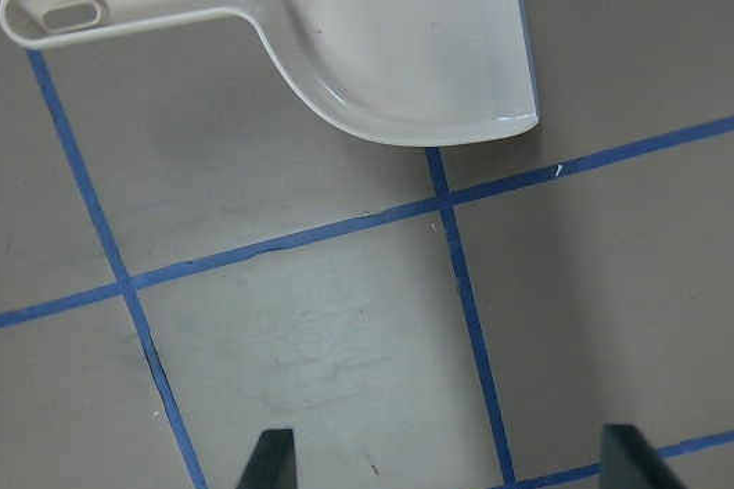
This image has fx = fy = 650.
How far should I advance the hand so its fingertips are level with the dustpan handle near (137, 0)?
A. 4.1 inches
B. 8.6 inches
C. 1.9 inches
B. 8.6 inches
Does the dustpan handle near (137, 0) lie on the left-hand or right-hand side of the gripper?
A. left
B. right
A. left
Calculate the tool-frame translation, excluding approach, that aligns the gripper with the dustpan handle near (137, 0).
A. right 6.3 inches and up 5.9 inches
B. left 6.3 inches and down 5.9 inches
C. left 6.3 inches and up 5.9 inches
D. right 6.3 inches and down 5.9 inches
C. left 6.3 inches and up 5.9 inches
